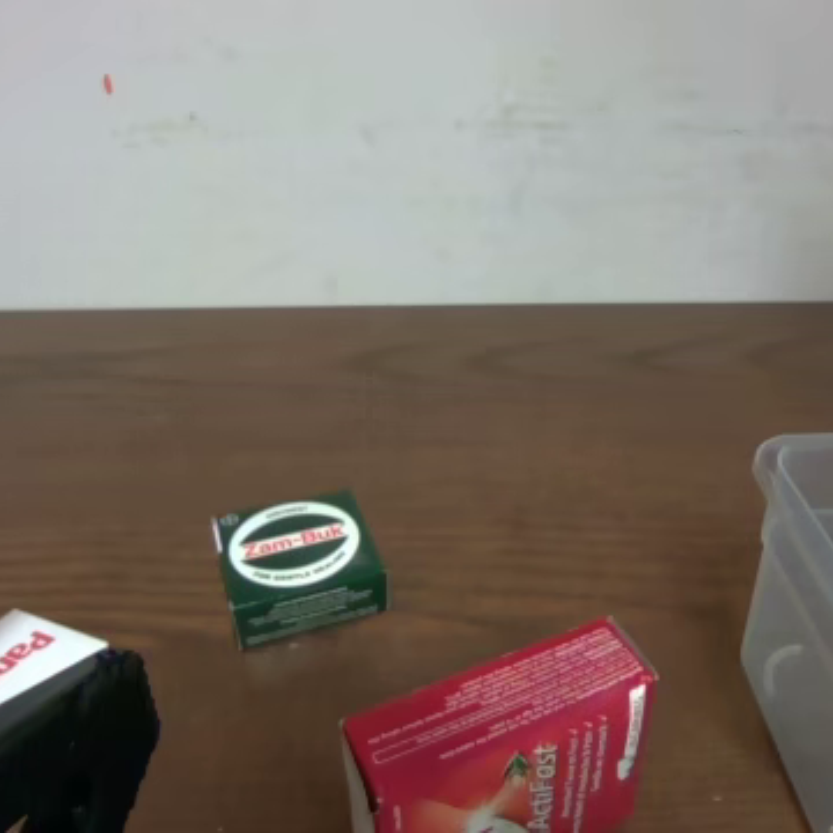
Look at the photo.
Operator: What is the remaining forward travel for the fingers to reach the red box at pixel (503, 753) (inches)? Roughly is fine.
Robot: 3 inches
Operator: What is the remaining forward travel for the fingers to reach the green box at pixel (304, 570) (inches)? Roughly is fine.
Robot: 7 inches
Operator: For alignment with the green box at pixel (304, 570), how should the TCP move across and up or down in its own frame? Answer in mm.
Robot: 78 millimetres to the left, then 123 millimetres down
